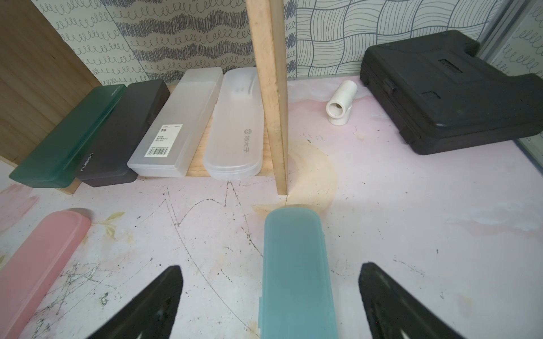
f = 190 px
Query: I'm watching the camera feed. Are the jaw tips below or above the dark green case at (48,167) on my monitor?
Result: Below
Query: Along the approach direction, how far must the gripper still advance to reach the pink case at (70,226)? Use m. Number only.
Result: 0.152
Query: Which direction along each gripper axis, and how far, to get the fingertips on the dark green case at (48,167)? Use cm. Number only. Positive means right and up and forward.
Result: [-29.9, -2.8, 16.2]
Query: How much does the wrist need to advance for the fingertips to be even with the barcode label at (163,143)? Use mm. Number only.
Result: 175
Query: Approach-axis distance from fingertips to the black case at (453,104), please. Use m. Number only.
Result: 0.215
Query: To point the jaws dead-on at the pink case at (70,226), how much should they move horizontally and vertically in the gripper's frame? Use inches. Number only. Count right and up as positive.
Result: [-11.8, -4.6]
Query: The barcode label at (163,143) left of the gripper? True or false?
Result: True
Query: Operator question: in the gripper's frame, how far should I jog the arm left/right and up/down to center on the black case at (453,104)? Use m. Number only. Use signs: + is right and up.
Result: [0.258, 0.041]
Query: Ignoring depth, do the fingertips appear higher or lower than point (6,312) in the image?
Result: Higher
